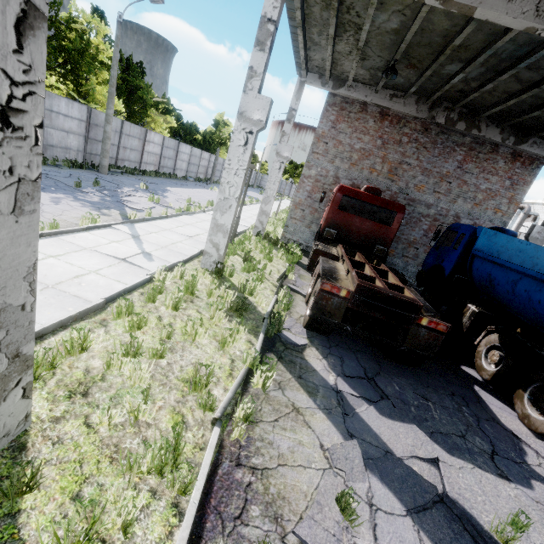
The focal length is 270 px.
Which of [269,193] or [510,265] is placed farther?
[269,193]

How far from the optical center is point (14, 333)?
2277mm

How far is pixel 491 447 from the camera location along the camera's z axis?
186 inches

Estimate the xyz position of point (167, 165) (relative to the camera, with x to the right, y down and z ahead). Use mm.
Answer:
(-10867, -11043, 28156)

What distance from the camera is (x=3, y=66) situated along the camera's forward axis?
1.61m

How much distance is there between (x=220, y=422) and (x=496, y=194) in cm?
1628

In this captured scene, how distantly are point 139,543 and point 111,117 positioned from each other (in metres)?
21.0

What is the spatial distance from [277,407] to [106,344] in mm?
2776

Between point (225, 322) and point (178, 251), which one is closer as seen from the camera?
point (225, 322)

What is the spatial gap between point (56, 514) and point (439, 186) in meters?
16.4

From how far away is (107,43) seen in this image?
20.2 meters

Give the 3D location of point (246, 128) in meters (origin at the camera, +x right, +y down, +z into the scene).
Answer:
(-0.67, -3.70, 7.02)

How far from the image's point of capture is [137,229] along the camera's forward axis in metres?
9.63

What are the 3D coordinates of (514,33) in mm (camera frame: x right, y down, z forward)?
(6043, -5937, 6773)

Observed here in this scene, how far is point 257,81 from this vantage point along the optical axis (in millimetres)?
6691

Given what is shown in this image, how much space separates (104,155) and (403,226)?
18.7 metres

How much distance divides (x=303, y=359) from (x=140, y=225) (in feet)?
26.7

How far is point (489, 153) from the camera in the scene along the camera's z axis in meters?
12.9

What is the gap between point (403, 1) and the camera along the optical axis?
7016mm

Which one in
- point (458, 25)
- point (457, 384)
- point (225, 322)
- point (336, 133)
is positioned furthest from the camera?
point (336, 133)

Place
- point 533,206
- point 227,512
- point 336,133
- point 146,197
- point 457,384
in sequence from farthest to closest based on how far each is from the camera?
point 533,206 → point 146,197 → point 336,133 → point 457,384 → point 227,512

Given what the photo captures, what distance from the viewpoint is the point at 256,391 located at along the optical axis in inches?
167

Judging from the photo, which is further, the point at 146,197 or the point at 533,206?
the point at 533,206
